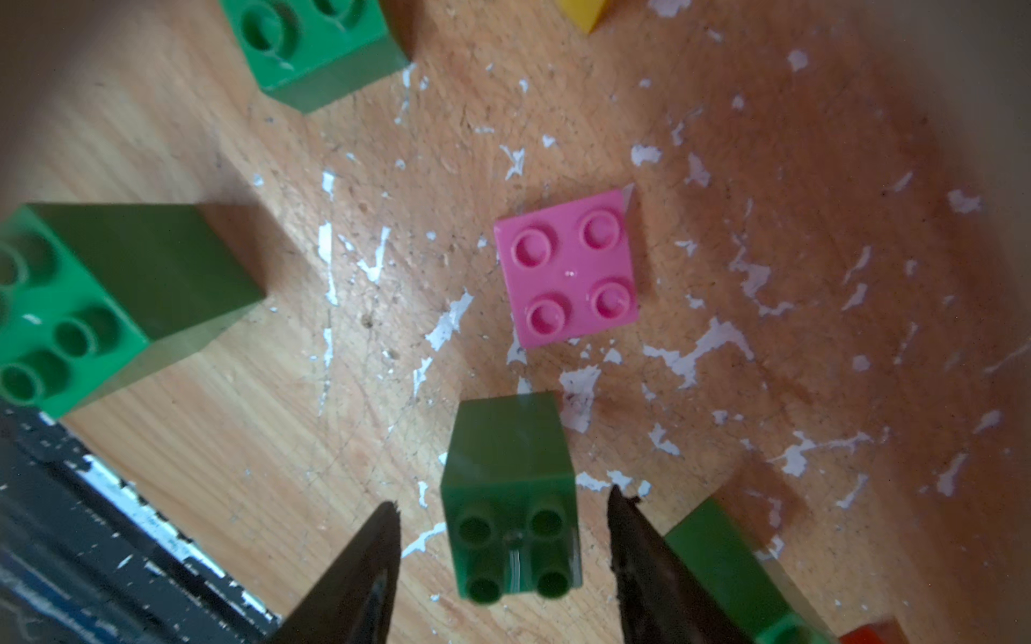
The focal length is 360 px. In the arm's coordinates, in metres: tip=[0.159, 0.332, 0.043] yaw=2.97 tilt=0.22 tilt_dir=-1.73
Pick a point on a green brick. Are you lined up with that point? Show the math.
Green brick: pixel (506, 445)
Where the gripper would land: (508, 522)
Offset right in the picture ≈ 0.000 m
Offset up in the picture ≈ 0.020 m
Picture right, in the arm's axes = (cos(yaw), sin(yaw)) = (cos(2.97), sin(2.97)) = (-0.985, 0.171)
Picture up, in the arm's axes = (-sin(yaw), cos(yaw)) = (-0.171, -0.985)
Move = offset right · picture right + offset up · picture up = 0.000 · (-0.985, 0.171) + 0.020 · (-0.171, -0.985) = (-0.003, -0.020) m
New position = tip + move = (0.159, 0.332) + (-0.003, -0.020) = (0.156, 0.312) m
Length of the move = √((-0.003)² + (-0.020)²) = 0.02022 m
Lined up (within 0.02 m)? 0.02022 ≥ 0.02, so no
